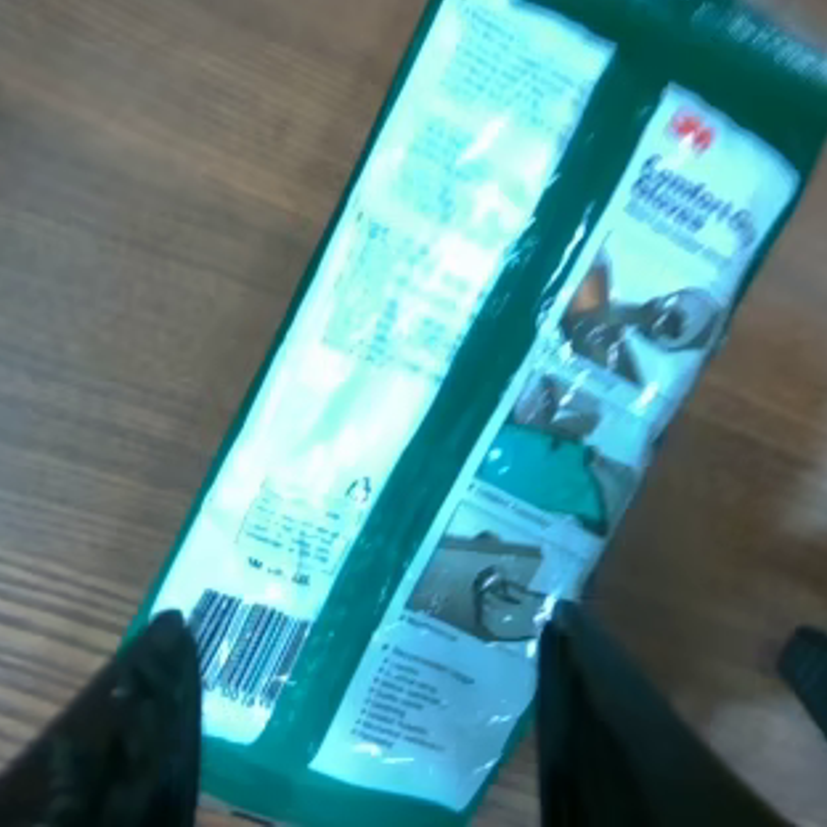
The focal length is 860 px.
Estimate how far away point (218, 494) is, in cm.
25.0
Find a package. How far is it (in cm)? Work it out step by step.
Position in the image: (603, 123)
Edge pixels: (304, 281), (651, 458)
Apparent span = √((651 − 304)² + (458 − 281)²) = 390 px
True span ≈ 12.5 cm
Depth = focal length × true span ÷ apparent span = 860 × 12.5 ÷ 390 = 27.6 cm
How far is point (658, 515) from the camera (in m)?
0.295
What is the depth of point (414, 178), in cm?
25.5
